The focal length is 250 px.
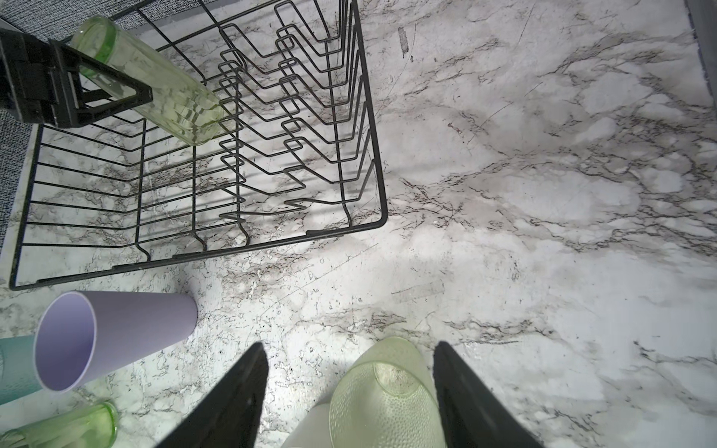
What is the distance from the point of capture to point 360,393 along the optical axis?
0.576ft

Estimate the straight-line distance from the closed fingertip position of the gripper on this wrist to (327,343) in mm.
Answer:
228

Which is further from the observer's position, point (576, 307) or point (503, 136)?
point (503, 136)

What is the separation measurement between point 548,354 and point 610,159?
0.194 meters

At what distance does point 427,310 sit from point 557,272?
133 mm

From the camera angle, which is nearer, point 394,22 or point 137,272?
point 394,22

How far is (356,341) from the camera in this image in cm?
29.2

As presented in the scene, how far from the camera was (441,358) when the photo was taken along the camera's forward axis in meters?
0.087

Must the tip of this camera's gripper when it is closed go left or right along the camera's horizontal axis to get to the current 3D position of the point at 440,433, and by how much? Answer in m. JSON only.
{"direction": "right", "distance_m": 0.060}

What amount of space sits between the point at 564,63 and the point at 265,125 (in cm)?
38.5

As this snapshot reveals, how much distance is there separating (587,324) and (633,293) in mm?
48

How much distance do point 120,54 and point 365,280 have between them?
0.344 meters

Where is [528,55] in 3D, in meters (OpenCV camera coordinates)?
(0.214, -0.175, 0.295)

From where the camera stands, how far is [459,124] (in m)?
0.303

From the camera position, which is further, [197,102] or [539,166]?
[197,102]

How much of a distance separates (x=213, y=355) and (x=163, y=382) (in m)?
0.091

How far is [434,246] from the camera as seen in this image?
0.287m

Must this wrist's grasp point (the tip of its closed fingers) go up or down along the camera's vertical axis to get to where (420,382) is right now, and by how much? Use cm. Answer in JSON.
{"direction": "down", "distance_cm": 5.4}

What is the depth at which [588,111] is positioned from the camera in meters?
0.268

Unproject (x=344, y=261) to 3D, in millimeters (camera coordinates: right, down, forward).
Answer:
(-4, 54, 313)

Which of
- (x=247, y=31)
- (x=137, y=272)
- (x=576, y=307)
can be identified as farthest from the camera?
(x=247, y=31)

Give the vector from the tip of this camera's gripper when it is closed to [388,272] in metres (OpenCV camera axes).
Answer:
(0.049, 0.013, 0.202)

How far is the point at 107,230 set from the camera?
438 millimetres

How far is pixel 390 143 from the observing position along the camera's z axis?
323mm

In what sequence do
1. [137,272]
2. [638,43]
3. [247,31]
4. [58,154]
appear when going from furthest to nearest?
[58,154] > [247,31] > [137,272] > [638,43]

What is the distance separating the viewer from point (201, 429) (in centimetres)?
5.9

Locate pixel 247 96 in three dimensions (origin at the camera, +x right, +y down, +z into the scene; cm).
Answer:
(-16.0, -17.8, 40.3)
